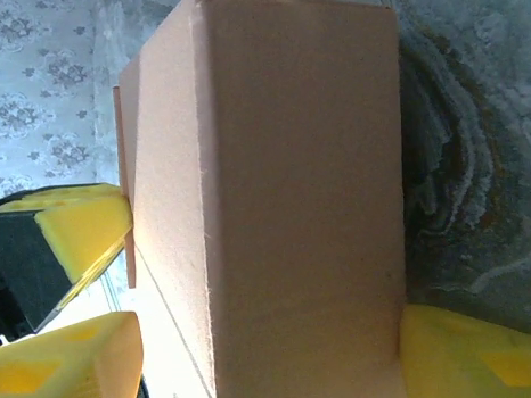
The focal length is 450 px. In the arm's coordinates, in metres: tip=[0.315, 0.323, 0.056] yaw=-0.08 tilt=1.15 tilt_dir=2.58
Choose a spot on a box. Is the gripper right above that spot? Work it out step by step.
Box: at (286, 207)
Spot straight below the gripper: (269, 330)
Offset right in the picture ≈ 0.013 m
Offset up in the picture ≈ 0.027 m
Picture right, in the arm's axes = (cos(yaw), sin(yaw)) = (cos(-0.08), sin(-0.08)) = (0.997, -0.080)
Picture up, in the arm's axes = (-sin(yaw), cos(yaw)) = (0.080, 0.997)
Move = offset right * picture right + offset up * picture up = 0.013 * (0.997, -0.080) + 0.027 * (0.080, 0.997) = (0.015, 0.026) m
Target = tip + move = (0.315, 0.323) + (0.015, 0.026) = (0.330, 0.349) m
Length of the move = sqrt(0.015^2 + 0.026^2) = 0.030 m
Lined up (within 0.02 m)? 0.030 >= 0.02, so no
